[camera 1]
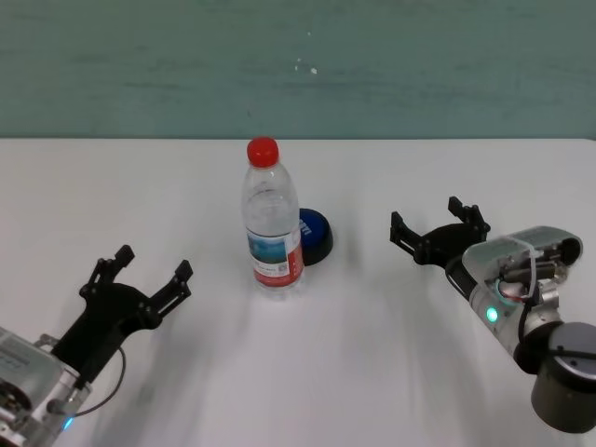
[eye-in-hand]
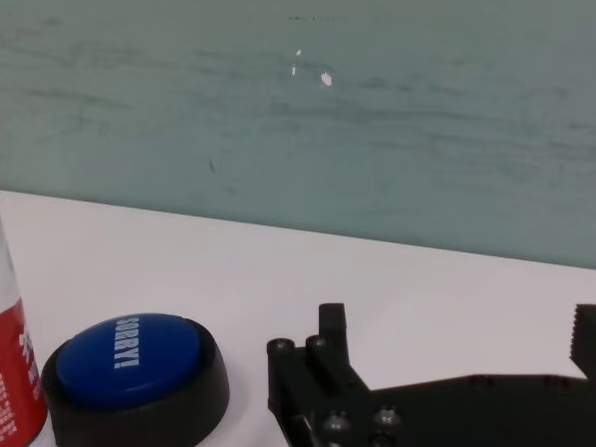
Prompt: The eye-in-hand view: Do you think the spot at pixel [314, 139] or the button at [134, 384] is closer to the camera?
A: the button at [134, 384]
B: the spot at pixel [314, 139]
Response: A: the button at [134, 384]

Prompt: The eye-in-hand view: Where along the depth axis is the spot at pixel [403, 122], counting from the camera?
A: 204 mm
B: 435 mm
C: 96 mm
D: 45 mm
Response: B: 435 mm

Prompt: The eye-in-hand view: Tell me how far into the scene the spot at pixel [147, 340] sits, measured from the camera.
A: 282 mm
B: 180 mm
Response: A: 282 mm

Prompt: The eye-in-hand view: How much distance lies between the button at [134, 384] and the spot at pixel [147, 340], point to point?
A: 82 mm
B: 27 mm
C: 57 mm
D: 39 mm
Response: B: 27 mm

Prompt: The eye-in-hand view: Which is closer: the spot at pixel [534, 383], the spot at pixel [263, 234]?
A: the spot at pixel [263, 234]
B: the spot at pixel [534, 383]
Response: B: the spot at pixel [534, 383]

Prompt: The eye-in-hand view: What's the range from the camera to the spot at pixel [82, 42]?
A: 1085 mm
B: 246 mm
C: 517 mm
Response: C: 517 mm

